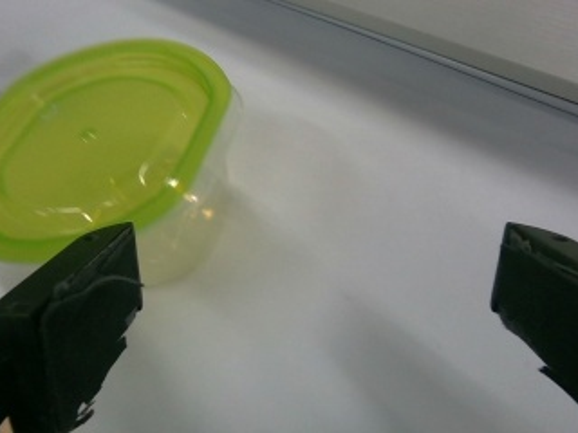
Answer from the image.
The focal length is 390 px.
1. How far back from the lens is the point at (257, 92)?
Roughly 229 millimetres.
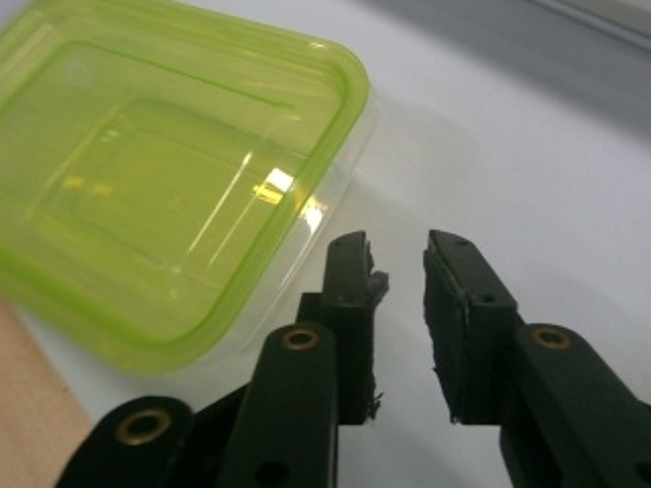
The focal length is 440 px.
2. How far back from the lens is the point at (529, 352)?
Roughly 66 millimetres.
